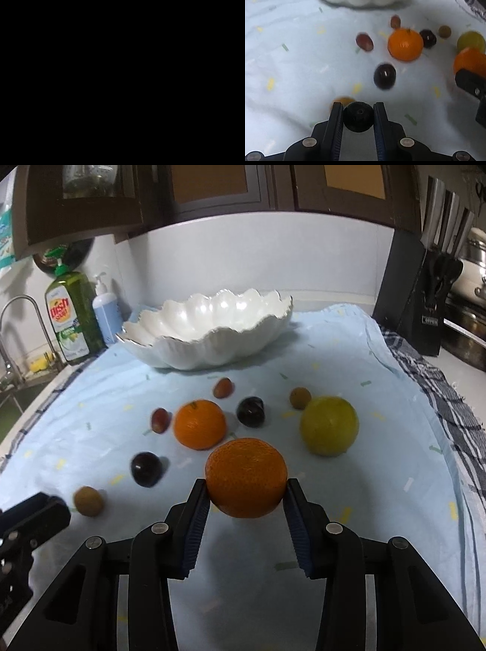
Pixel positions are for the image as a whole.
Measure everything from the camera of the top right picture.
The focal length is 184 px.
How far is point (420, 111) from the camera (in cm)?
18.0
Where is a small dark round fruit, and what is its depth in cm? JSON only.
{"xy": [359, 121], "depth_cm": 11.2}
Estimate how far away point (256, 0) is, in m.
0.325
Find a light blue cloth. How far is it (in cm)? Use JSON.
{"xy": [246, 67], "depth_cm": 19.9}
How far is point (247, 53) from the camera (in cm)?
21.6
